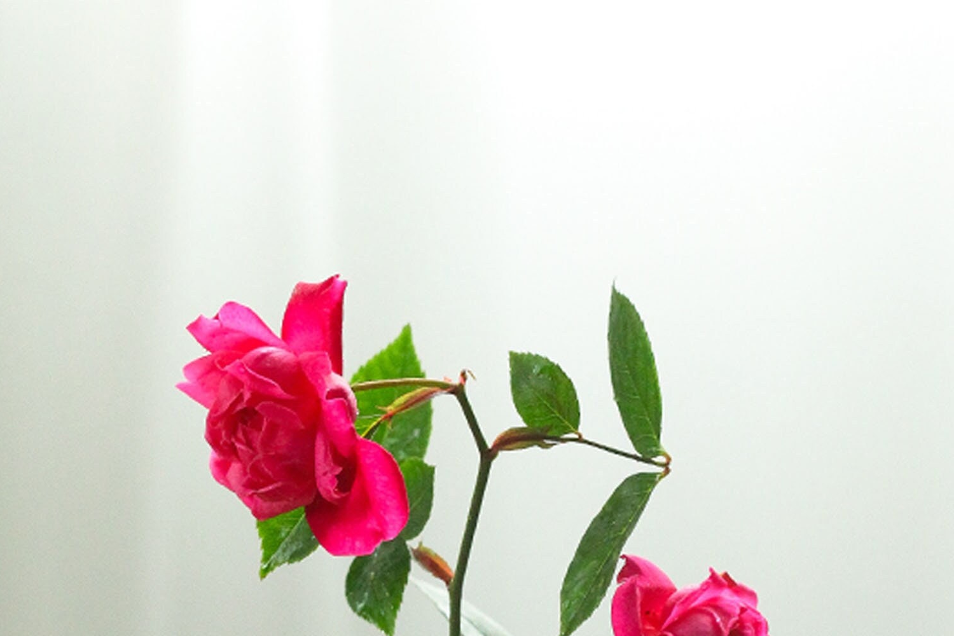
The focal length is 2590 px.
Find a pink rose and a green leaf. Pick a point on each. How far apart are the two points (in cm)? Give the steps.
Pink rose: pixel (294, 422), depth ≈ 67.9 cm
Green leaf: pixel (601, 551), depth ≈ 72.0 cm
Offset across the image ≈ 9.1 cm
Depth offset = 72.0 − 67.9 = 4.1 cm
Distance = √(offset across the image² + depth offset²) = √(9.1² + 4.1²) = 10.0 cm
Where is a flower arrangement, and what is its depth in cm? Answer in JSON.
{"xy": [387, 505], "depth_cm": 68.4}
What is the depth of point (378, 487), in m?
0.685
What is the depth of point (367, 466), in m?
0.685
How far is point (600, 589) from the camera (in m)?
0.720
